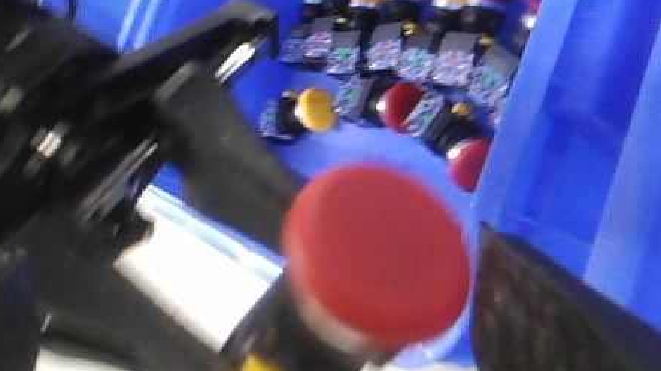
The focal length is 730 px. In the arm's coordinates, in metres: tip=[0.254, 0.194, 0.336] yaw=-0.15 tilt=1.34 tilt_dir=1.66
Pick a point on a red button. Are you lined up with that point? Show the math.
Red button: pixel (373, 248)
Where the gripper would land if lowered vertically: (376, 365)
Error right in the picture ≈ 0.007 m
Error up in the picture ≈ 0.019 m
Picture right, in the arm's axes = (cos(yaw), sin(yaw)) = (cos(-0.15), sin(-0.15)) = (0.989, -0.149)
Picture up, in the arm's axes = (-sin(yaw), cos(yaw)) = (0.149, 0.989)
Move = error right * picture right + error up * picture up = 0.007 * (0.989, -0.149) + 0.019 * (0.149, 0.989) = (0.010, 0.018) m
Target = tip + move = (0.254, 0.194) + (0.010, 0.018) = (0.264, 0.212) m
Distance to move = sqrt(0.010^2 + 0.018^2) = 0.021 m
Lined up (within 0.02 m)? 0.021 >= 0.02, so no
